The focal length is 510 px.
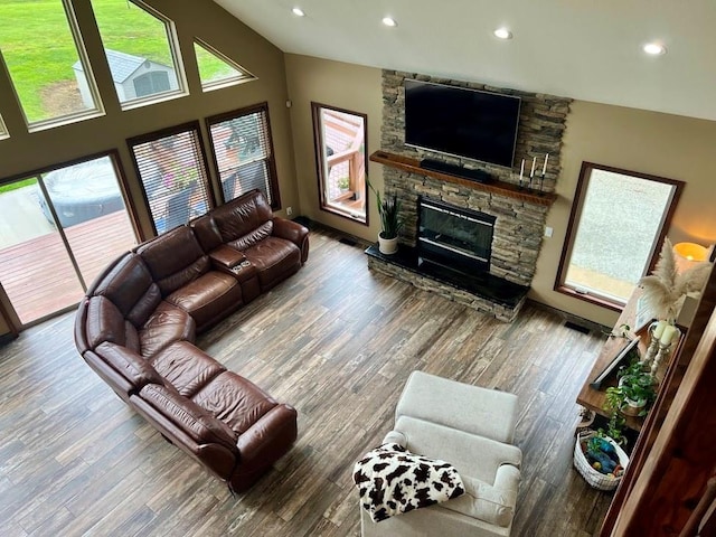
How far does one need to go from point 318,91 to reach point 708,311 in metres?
6.90

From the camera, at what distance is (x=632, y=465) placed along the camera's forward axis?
140 cm

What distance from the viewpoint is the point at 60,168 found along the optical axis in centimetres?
569

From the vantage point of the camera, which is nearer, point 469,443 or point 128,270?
point 469,443

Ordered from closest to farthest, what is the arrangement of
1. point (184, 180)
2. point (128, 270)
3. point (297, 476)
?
1. point (297, 476)
2. point (128, 270)
3. point (184, 180)

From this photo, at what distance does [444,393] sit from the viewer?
4383mm

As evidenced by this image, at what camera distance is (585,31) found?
12.2ft

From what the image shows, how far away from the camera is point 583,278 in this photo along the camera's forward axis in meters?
5.91

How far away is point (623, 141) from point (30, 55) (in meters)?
6.06

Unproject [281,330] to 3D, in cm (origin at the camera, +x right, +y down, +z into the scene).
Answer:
(-92, 75, 613)

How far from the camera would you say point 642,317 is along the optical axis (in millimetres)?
4648

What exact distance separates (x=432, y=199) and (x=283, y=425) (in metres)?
3.63

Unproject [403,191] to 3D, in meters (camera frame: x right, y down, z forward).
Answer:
(0.62, -1.04, 6.92)

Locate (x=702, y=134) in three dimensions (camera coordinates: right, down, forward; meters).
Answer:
(3.06, -1.19, 4.52)

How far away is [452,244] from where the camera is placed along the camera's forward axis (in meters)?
6.82

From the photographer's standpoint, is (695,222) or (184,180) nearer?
(695,222)

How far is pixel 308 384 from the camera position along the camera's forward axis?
539 centimetres

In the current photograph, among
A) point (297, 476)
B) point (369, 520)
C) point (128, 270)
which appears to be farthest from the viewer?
point (128, 270)

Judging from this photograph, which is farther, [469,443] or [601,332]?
[601,332]

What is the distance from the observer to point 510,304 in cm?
603

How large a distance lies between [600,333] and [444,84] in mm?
3382

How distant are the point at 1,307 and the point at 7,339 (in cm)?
43

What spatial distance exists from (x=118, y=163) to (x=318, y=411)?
3.78 meters
